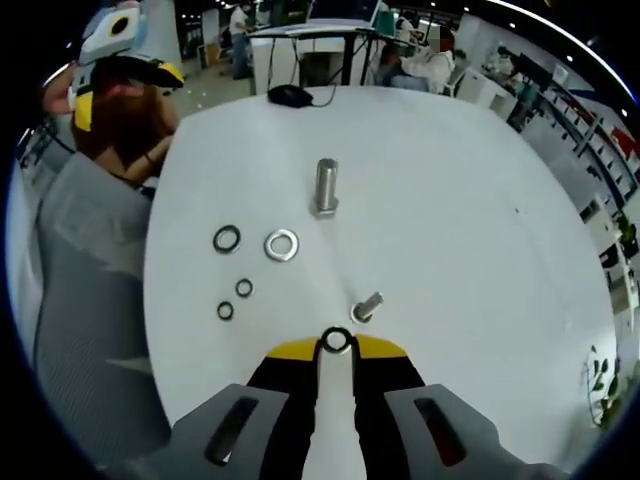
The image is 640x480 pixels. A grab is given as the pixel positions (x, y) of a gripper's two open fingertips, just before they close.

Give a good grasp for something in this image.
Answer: [[305, 187], [346, 190]]

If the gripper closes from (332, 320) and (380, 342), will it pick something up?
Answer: No

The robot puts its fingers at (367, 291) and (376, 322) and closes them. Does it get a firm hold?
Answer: Yes

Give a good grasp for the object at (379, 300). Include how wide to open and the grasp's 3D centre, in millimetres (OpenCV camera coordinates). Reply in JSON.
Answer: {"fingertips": [[354, 292], [380, 322]], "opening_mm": 32, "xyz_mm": [31, 51, 160]}

